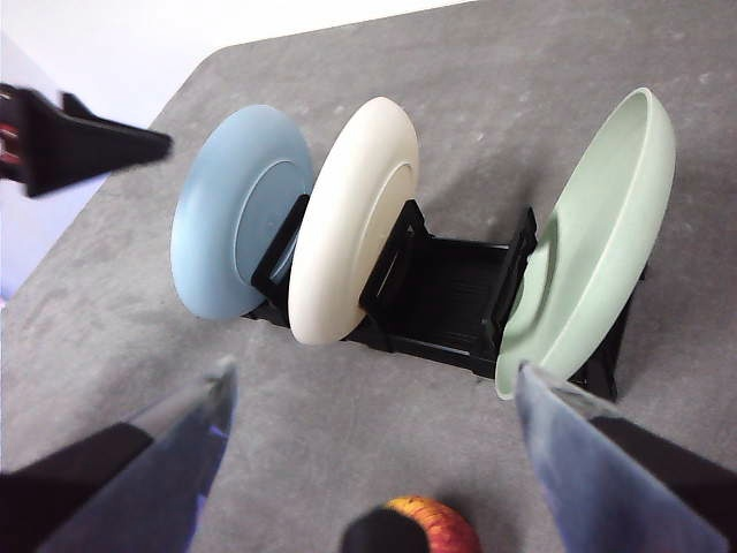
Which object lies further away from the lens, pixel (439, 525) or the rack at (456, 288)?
The rack at (456, 288)

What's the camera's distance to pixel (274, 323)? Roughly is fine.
53 centimetres

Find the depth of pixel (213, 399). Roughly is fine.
11 centimetres

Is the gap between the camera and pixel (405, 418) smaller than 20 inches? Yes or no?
Yes

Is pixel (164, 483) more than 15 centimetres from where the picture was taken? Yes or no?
No

